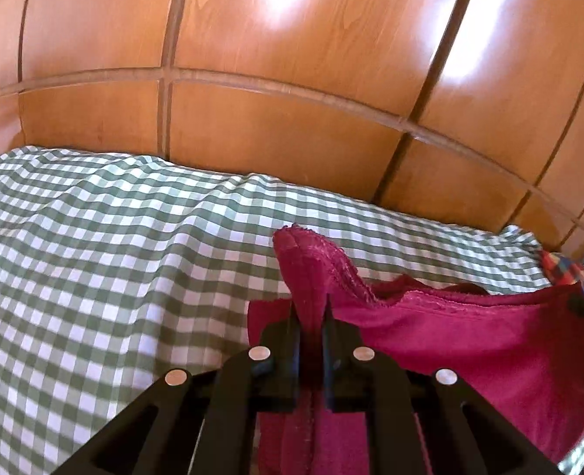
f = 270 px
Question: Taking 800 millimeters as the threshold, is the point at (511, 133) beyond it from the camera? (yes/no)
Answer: no

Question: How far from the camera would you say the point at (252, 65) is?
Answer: 315 millimeters

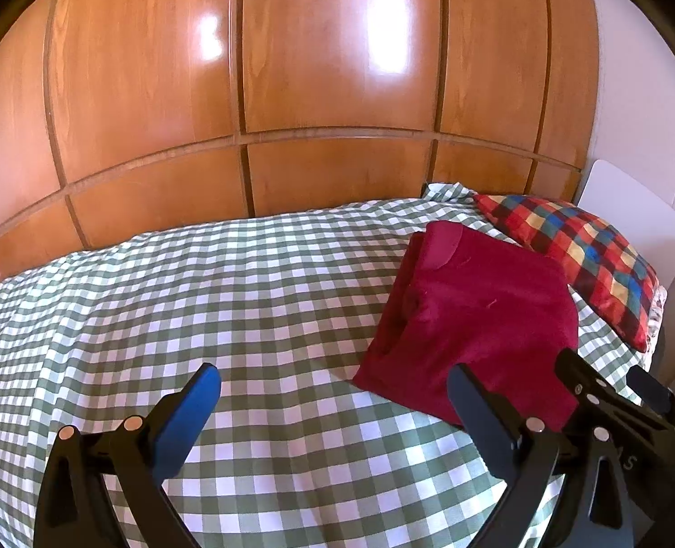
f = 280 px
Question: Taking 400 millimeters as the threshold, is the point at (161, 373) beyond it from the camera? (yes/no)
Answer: no

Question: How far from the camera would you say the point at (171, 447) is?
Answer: 60 millimeters

